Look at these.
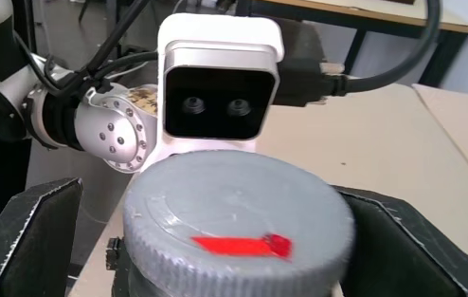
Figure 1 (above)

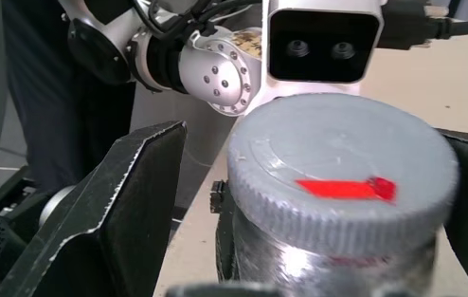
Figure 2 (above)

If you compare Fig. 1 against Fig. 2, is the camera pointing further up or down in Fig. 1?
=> Up
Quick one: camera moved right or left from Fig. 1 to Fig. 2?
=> Left
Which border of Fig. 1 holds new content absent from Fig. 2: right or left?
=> Right
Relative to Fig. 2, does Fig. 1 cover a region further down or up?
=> Up
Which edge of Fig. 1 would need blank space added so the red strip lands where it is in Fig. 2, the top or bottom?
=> Bottom
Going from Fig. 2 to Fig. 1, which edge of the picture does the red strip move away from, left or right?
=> Right
